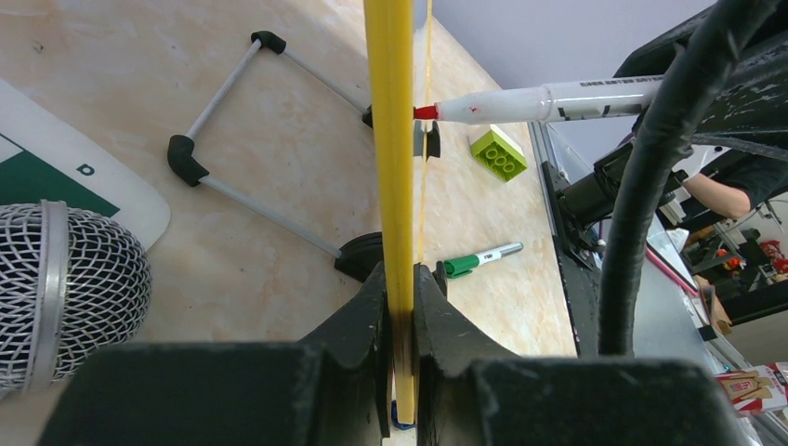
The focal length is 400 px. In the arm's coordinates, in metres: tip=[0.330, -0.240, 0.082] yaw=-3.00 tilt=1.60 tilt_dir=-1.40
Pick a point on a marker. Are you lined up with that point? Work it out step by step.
Marker: pixel (461, 265)
Going straight down, the gripper lands at: (305, 343)
Gap right in the image ≈ 0.113 m
Gap up in the image ≈ 0.095 m
Image right, in the arm's axes = (cos(yaw), sin(yaw)) = (cos(-3.00), sin(-3.00)) = (-0.990, -0.141)
Image up, in the arm's axes = (-sin(yaw), cos(yaw)) = (0.141, -0.990)
Move = gap right · image right + gap up · image up = 0.113 · (-0.990, -0.141) + 0.095 · (0.141, -0.990) = (-0.098, -0.110) m
New position = tip + move = (0.330, -0.240) + (-0.098, -0.110) = (0.232, -0.350) m
Length of the move = √((-0.098)² + (-0.110)²) = 0.147 m
Lined up (within 0.02 m)? 0.147 ≥ 0.02, so no
